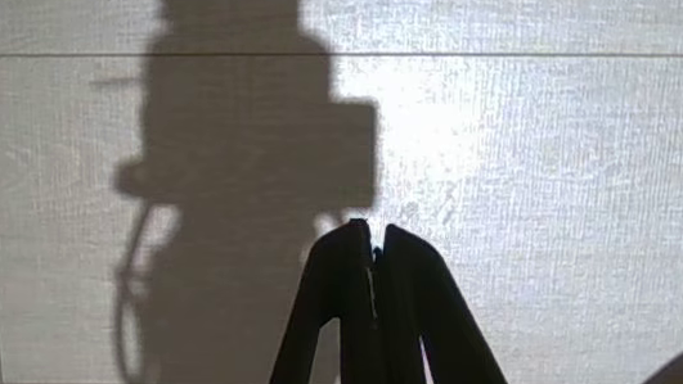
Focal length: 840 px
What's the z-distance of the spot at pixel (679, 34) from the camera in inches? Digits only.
19.1
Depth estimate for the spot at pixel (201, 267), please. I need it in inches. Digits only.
19.5
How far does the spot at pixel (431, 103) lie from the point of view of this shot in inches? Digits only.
19.2
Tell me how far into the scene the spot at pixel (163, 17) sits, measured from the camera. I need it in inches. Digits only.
18.8
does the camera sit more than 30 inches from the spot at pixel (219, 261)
no
